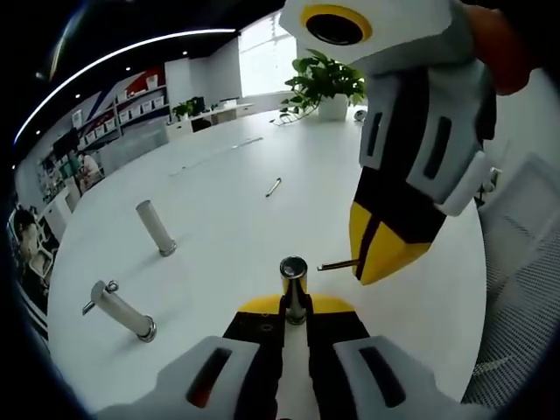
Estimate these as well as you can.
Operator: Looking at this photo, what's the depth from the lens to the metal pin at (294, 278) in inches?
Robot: 3.4 inches
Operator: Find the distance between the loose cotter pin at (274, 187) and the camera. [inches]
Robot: 10.7 inches
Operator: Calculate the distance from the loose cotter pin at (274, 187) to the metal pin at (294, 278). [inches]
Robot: 7.9 inches
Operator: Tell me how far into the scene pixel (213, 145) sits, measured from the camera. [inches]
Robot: 21.0 inches
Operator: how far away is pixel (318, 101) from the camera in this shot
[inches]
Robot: 25.9 inches
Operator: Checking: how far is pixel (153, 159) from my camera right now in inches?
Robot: 21.6 inches
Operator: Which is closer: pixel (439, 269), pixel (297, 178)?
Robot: pixel (439, 269)
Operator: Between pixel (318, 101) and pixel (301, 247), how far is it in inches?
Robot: 27.5 inches
